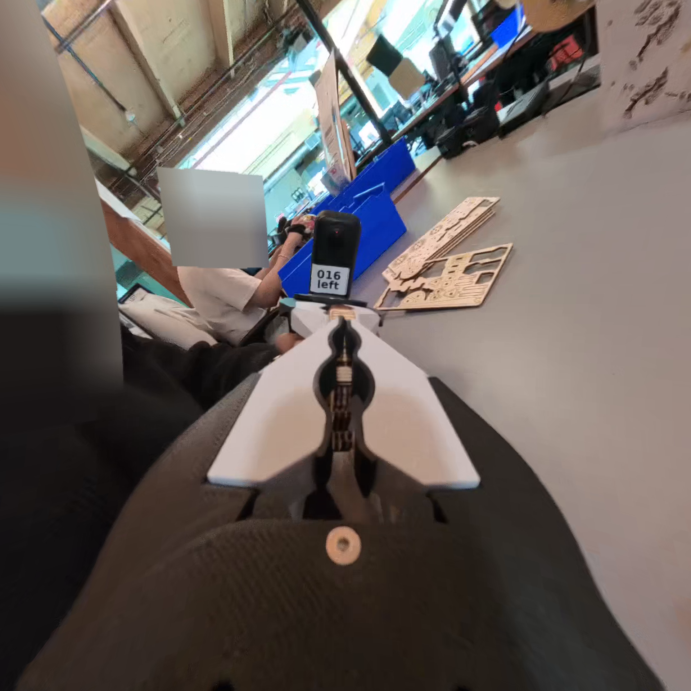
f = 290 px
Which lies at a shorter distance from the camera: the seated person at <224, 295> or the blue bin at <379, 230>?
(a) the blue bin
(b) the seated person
(a) the blue bin

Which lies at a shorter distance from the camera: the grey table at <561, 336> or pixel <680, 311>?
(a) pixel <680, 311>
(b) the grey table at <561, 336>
(a) pixel <680, 311>

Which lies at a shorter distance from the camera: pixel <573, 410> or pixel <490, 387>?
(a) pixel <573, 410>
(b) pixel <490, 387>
(a) pixel <573, 410>

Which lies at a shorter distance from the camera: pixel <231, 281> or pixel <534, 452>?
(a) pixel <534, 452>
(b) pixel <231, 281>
(a) pixel <534, 452>

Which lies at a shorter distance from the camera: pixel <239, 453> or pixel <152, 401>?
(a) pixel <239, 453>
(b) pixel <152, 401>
(a) pixel <239, 453>

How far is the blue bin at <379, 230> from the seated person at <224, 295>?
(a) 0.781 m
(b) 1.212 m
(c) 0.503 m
(a) 0.781 m

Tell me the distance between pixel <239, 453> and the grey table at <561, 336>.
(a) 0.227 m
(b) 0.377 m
(a) 0.227 m

